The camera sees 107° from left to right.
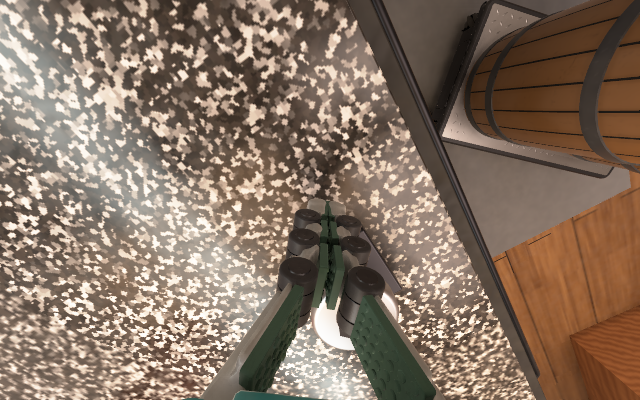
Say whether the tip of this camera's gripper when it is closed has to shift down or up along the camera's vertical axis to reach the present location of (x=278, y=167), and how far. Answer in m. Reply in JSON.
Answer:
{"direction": "up", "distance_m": 0.040}

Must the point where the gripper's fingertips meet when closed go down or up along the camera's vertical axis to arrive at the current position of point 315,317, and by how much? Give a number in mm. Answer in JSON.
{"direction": "down", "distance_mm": 60}

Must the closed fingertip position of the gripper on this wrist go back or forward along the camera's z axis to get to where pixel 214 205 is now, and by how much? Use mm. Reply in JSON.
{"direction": "forward", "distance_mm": 32}

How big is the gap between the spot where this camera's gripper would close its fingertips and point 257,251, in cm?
7.9

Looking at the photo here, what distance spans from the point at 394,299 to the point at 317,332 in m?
0.056

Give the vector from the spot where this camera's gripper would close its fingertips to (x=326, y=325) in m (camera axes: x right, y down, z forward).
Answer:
(0.001, 0.067, 0.008)

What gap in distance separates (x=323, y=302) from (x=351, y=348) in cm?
4.7

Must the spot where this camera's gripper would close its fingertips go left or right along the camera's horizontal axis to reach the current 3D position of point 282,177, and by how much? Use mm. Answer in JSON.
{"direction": "left", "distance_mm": 31}

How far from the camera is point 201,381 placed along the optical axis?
0.827 feet

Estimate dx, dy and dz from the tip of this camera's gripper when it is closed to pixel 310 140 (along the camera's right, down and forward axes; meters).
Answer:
(-0.010, -0.059, 0.019)

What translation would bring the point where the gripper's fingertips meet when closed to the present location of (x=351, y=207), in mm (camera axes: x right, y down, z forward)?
(22, -11, 40)

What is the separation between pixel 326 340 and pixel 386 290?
55 millimetres

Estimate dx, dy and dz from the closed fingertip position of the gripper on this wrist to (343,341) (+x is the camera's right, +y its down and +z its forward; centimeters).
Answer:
(1.3, 8.1, 1.5)

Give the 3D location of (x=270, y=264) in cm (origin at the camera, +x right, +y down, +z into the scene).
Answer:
(-4.2, 5.5, 20.4)

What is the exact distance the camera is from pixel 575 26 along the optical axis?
0.533 m

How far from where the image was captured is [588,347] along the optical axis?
1584 mm

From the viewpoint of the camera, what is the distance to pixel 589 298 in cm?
155.9

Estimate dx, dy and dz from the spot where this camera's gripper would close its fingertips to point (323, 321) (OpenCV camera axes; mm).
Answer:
(-1, 63, 7)

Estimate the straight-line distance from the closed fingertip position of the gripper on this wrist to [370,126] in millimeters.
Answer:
78

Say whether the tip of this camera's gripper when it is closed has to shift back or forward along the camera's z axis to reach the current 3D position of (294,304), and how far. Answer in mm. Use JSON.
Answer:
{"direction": "back", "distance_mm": 75}
